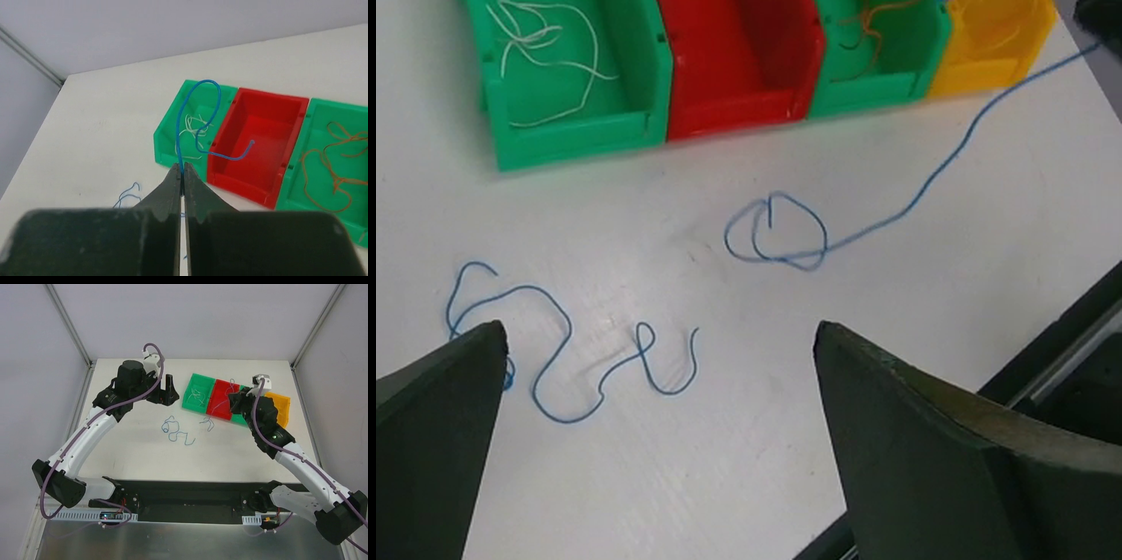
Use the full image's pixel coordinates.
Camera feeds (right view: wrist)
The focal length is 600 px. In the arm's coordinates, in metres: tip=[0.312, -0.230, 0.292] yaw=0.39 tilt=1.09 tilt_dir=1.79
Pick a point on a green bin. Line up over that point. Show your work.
Green bin: at (503, 136)
Where the gripper would land: (537, 358)
Error right in the picture ≈ -0.033 m
Error up in the picture ≈ 0.139 m
Picture right, in the arm's axes = (cos(yaw), sin(yaw)) = (cos(0.39), sin(0.39)) = (0.925, 0.380)
Picture up, in the arm's axes = (-sin(yaw), cos(yaw)) = (-0.380, 0.925)
Move = error right × picture right + error up × picture up = -0.033 × (0.925, 0.380) + 0.139 × (-0.380, 0.925) = (-0.083, 0.116) m
New position = tip + move = (0.312, -0.230) + (-0.083, 0.116) = (0.229, -0.114) m
Distance to move = √((-0.083)² + 0.116²) = 0.143 m
Already lined up (within 0.02 m)? 0.143 ≥ 0.02, so no
